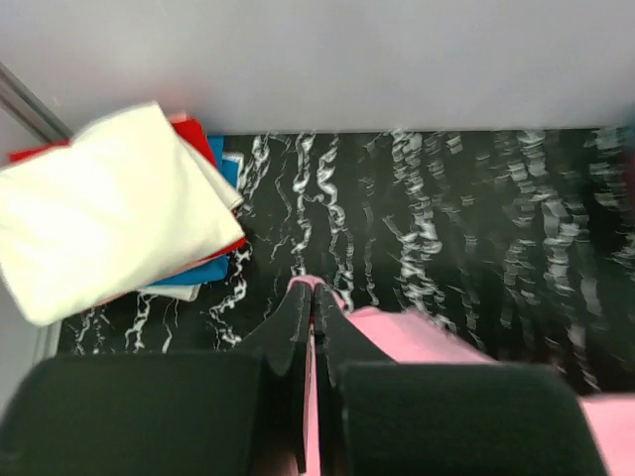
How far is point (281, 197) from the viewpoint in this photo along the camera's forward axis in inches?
23.70

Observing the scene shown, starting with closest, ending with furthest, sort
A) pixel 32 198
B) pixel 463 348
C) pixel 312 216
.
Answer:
pixel 32 198, pixel 463 348, pixel 312 216

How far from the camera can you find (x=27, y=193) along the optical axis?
1.401ft

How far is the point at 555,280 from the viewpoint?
56.9 cm

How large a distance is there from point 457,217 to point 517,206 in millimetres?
100

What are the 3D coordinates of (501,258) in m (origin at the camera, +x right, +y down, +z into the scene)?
(0.274, 0.025, 0.578)

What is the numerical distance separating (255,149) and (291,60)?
0.173 m

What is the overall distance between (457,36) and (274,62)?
8.96 inches

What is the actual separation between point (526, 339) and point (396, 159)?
0.331 m

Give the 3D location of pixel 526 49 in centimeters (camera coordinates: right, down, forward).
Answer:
(26.2, -24.4, 48.4)

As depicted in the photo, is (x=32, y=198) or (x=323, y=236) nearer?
(x=32, y=198)

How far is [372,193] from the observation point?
60.8 cm

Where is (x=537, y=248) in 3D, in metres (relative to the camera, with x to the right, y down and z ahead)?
(0.333, 0.010, 0.585)

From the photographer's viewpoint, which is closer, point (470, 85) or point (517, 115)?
point (470, 85)

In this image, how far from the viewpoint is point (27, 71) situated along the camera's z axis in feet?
1.603

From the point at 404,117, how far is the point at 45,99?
1.730 ft

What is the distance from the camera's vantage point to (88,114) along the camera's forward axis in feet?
1.883

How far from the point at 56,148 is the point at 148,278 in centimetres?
21.0

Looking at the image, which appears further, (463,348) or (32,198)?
(463,348)

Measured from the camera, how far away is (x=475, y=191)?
61.4 centimetres

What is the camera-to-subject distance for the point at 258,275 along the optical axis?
559mm

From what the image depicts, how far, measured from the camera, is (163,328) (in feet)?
1.739

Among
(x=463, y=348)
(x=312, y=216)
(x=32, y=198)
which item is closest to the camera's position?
(x=32, y=198)
